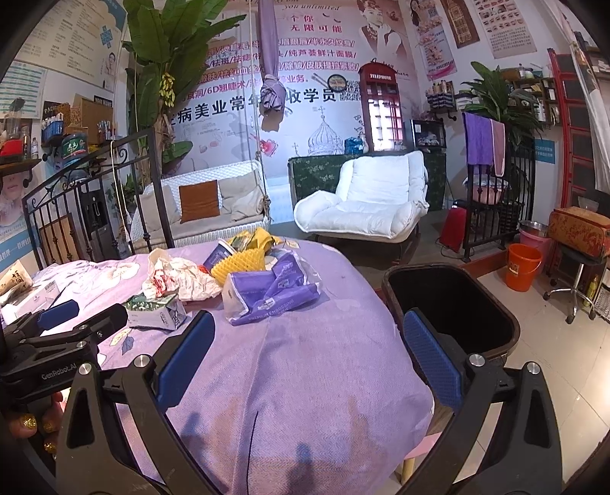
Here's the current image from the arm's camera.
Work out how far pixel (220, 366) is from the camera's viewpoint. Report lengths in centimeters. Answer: 23.0 cm
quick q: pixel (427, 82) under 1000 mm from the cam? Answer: No
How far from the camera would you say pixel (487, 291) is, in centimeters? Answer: 35.0 cm
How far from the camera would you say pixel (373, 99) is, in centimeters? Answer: 241.3 cm
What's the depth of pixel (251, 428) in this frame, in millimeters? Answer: 153 mm
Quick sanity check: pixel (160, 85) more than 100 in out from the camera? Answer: No
